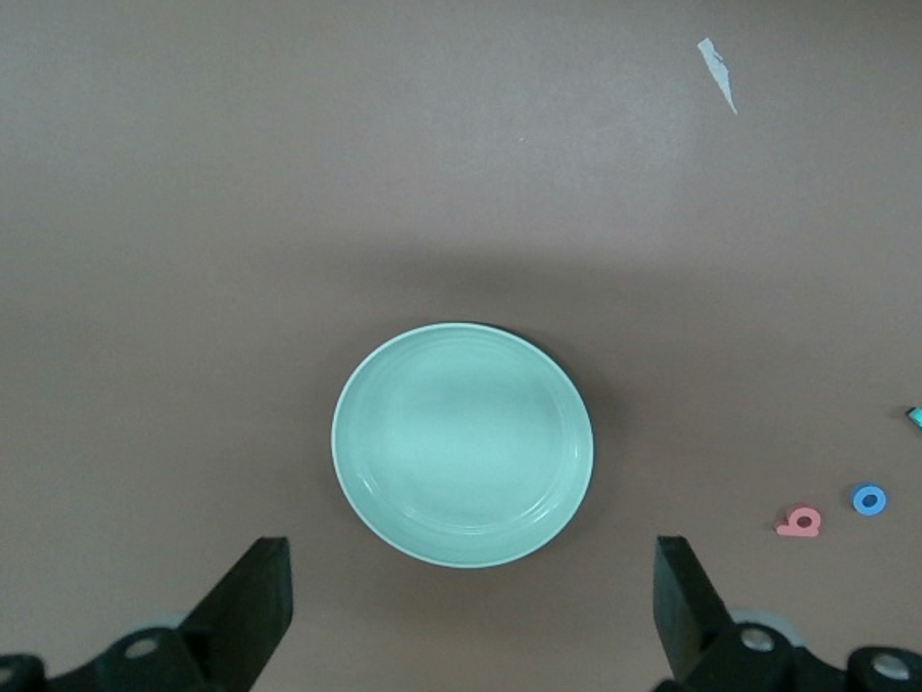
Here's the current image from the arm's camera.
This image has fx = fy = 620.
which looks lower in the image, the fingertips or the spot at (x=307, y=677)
In the image, the spot at (x=307, y=677) appears lower than the fingertips.

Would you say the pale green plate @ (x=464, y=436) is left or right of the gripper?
Left, judging by the image.

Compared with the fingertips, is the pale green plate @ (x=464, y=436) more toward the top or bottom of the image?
The pale green plate @ (x=464, y=436) is closer to the top edge than the fingertips.

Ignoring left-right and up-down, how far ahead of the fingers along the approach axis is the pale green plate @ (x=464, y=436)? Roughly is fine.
The pale green plate @ (x=464, y=436): 12 in.

